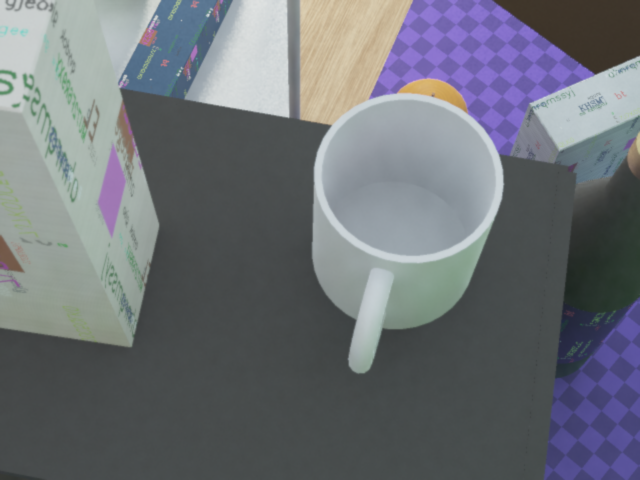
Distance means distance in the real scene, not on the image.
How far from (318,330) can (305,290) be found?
0.070 ft

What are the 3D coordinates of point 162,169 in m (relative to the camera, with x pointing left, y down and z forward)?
(0.080, -0.036, 0.554)

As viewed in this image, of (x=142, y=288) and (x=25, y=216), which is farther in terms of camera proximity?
(x=142, y=288)

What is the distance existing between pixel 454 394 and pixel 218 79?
47.7 cm

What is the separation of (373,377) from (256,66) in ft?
1.526

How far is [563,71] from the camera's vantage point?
3.060 ft

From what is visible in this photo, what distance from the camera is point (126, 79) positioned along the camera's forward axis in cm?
87.0

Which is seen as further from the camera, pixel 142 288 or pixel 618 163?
pixel 618 163

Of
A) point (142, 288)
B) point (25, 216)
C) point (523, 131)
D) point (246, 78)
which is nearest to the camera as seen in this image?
point (25, 216)

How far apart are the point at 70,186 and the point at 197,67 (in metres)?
0.552

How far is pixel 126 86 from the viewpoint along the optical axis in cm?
86.7

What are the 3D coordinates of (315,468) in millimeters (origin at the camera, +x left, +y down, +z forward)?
(2, 104, 496)

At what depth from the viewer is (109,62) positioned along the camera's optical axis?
0.402 meters

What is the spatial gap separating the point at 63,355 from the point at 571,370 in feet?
1.416

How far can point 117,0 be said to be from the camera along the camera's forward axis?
3.097 ft

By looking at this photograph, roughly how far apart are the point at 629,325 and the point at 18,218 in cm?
57.7

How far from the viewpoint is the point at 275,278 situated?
53.2 centimetres

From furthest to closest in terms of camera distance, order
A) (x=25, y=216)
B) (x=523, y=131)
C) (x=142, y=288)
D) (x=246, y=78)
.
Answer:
(x=246, y=78) > (x=523, y=131) > (x=142, y=288) > (x=25, y=216)

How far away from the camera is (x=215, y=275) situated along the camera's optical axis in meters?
0.532

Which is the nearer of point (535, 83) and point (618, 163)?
point (618, 163)

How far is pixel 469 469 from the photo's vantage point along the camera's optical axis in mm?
497

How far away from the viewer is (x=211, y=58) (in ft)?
3.027

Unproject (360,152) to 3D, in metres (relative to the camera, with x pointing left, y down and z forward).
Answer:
(-0.019, -0.041, 0.511)
